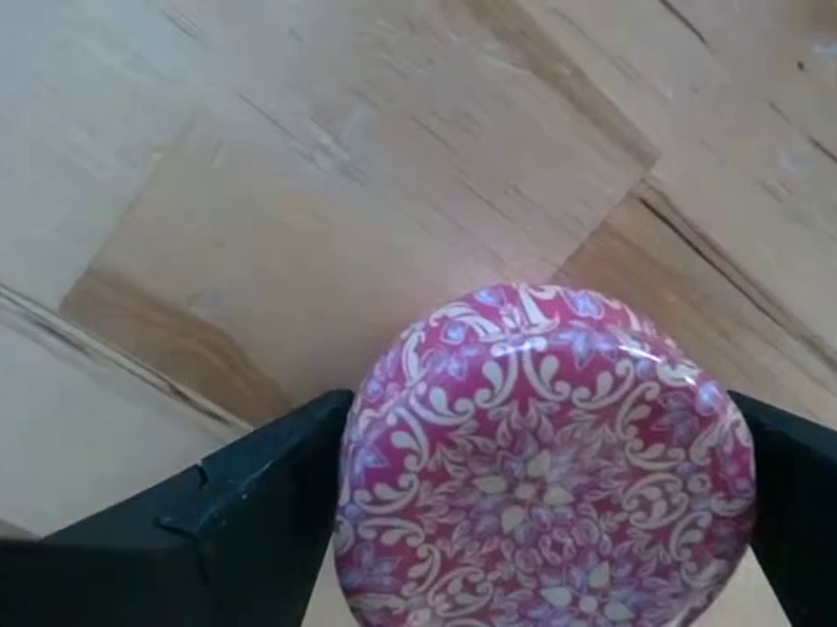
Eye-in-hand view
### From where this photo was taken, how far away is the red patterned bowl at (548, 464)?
About 3.0 inches from the camera.

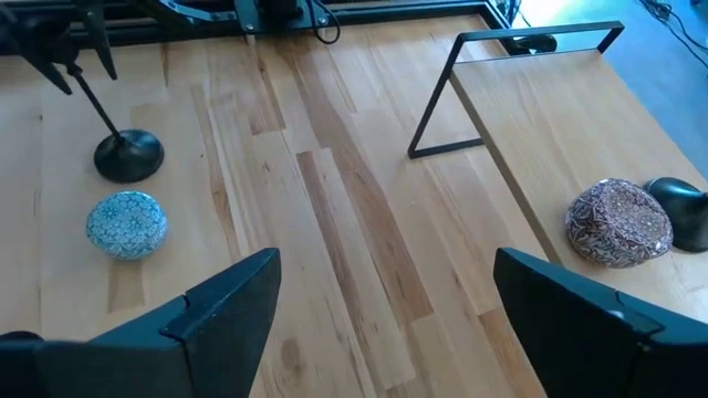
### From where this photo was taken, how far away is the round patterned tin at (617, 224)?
About 9.5 inches from the camera.

